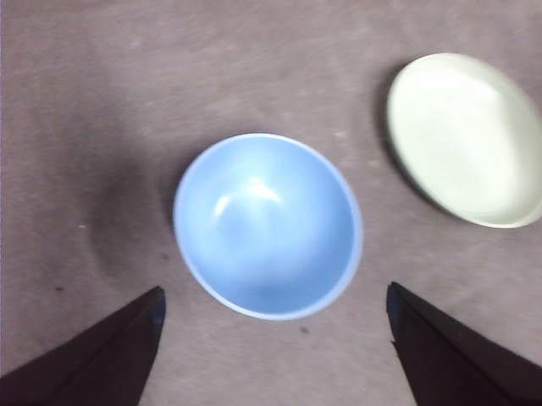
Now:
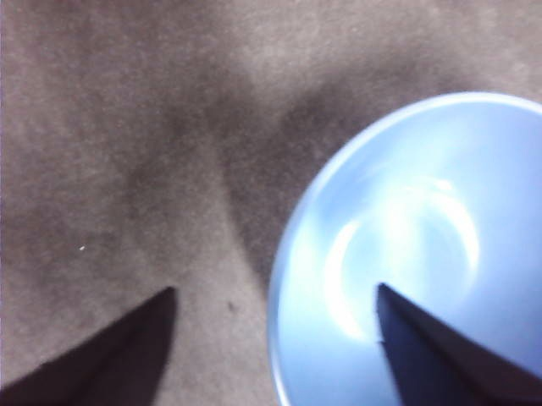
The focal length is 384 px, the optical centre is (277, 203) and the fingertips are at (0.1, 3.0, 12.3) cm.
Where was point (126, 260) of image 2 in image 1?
[106, 232]
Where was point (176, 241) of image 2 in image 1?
[132, 221]
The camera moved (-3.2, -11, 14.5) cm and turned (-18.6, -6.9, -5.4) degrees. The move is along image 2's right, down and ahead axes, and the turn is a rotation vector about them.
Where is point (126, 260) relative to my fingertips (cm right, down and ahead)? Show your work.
Match in image 1: (106, 232)
Lens distortion: small
Corrected for the turn = (106, 232) rotated by (18.6, 6.9, 5.4) degrees = (158, 93)
Parallax in y = 93 - 260 = -167 px
Pixels from centre = 93 - 203 = -110 px
Depth = (focal length · move down - pixels from centre · move ahead) / parallax = (384 · (-11) - (-110) · 14.5) / (-167) = (-4224 - (-1595)) / (-167) = -2629 / (-167) = 15.7 cm
Right of the camera = (x - centre x) · depth / focal length = (126 - 277) · 15.7 / 384 = -6.2 cm
Down from the camera = (y - centre y) · depth / focal length = (260 - 203) · 15.7 / 384 = 2.3 cm
From the fingertips = (right, down, depth) - fingertips = (-6.2, 2.3, 15.7) - (0.1, 3.0, 12.3) = (-6.3, -0.7, 3.4) cm
If I closed now, would that point be between the fingertips? no
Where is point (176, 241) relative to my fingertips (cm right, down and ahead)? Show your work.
Match in image 1: (132, 221)
Lens distortion: small
Corrected for the turn = (132, 221) rotated by (18.6, 6.9, 5.4) degrees = (183, 83)
Parallax in y = 83 - 241 = -158 px
Pixels from centre = 83 - 203 = -120 px
Depth = (focal length · move down - pixels from centre · move ahead) / parallax = (384 · (-11) - (-120) · 14.5) / (-158) = (-4224 - (-1740)) / (-158) = -2484 / (-158) = 15.7 cm
Right of the camera = (x - centre x) · depth / focal length = (176 - 277) · 15.7 / 384 = -4.1 cm
Down from the camera = (y - centre y) · depth / focal length = (241 - 203) · 15.7 / 384 = 1.6 cm
From the fingertips = (right, down, depth) - fingertips = (-4.1, 1.6, 15.7) - (0.1, 3.0, 12.3) = (-4.2, -1.4, 3.4) cm
If I closed now, would that point be between the fingertips? no
